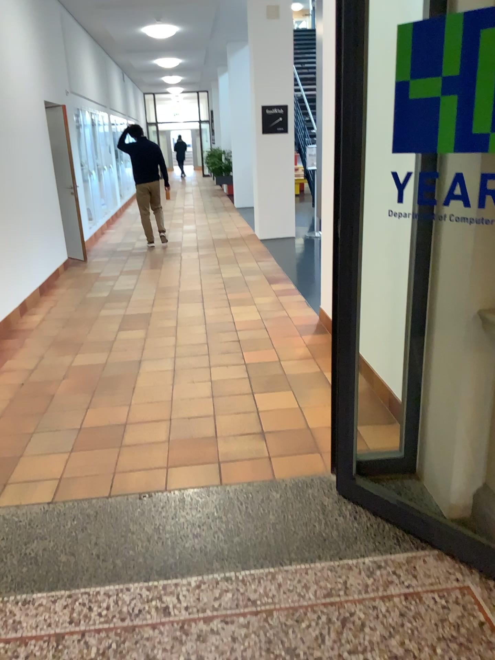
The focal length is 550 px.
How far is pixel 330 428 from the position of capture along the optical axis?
94.0 inches

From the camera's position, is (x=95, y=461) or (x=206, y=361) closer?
(x=95, y=461)

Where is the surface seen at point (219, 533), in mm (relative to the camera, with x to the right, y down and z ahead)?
(-109, 846, 2203)

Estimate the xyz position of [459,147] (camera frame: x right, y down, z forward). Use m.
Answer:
(0.64, -0.53, 1.66)

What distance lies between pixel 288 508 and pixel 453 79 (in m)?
1.72

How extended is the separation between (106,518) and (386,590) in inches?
45.9

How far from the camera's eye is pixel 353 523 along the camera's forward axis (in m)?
2.23

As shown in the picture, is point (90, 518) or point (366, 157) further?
point (366, 157)

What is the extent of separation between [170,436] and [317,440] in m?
0.78

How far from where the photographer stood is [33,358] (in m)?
4.19

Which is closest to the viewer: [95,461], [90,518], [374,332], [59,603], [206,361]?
[59,603]

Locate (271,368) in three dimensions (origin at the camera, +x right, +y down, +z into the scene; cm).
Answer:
(17, 32, 380)

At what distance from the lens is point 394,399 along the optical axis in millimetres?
3217

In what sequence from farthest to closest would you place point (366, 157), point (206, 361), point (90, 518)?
point (206, 361) > point (366, 157) > point (90, 518)

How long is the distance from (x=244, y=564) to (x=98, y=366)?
2294mm

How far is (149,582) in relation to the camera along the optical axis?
196 centimetres

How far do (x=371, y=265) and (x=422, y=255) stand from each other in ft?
3.63

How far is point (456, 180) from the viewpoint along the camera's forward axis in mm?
1691

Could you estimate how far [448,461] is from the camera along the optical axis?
86.3 inches

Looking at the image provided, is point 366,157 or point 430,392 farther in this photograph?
point 366,157

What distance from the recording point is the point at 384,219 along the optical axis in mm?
3160

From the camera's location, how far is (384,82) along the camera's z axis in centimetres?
285

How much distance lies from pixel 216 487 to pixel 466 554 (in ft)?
3.52
